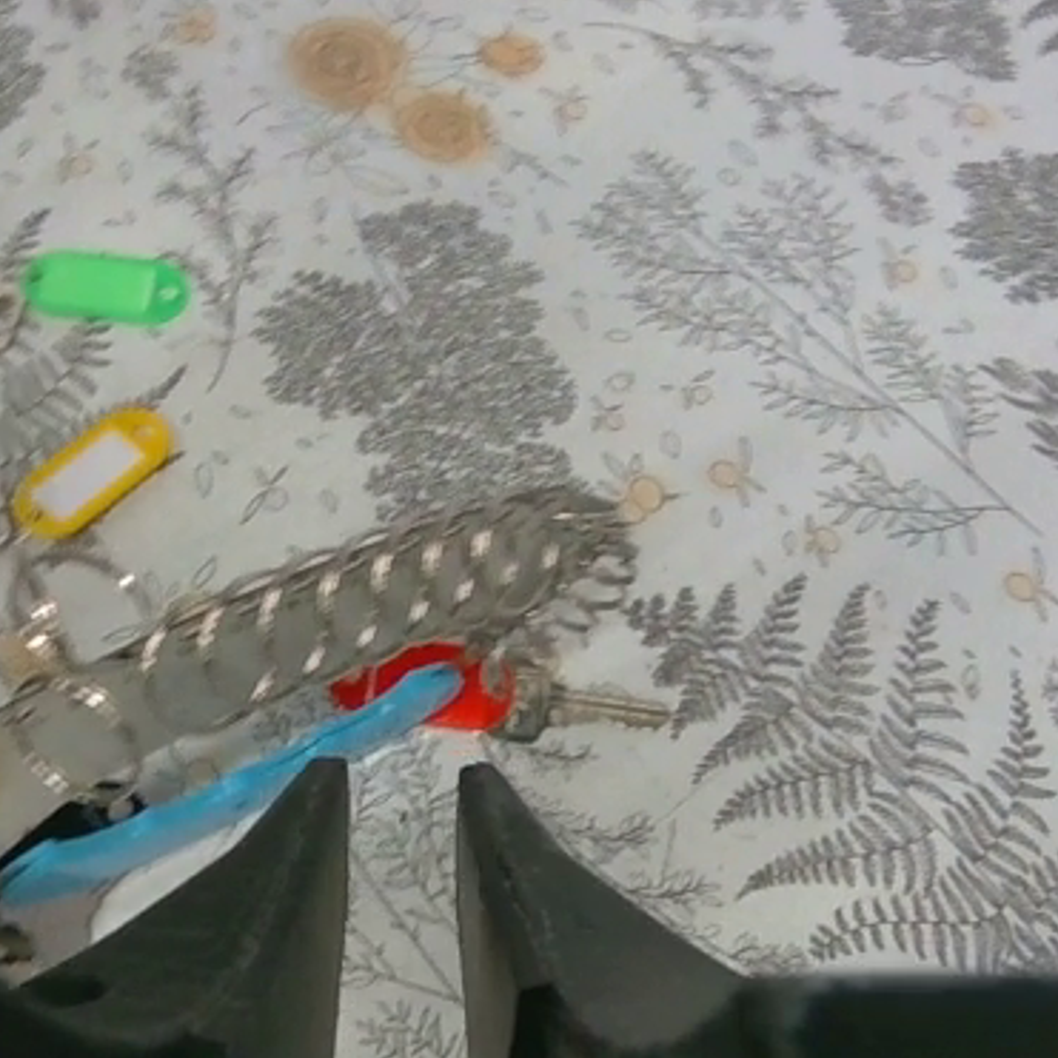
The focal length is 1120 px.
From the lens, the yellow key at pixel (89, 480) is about 30 cm away.
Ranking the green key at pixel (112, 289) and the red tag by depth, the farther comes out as the green key.
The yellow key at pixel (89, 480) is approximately 2 cm in width.
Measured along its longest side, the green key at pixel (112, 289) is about 5 cm.
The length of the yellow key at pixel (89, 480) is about 5 cm.
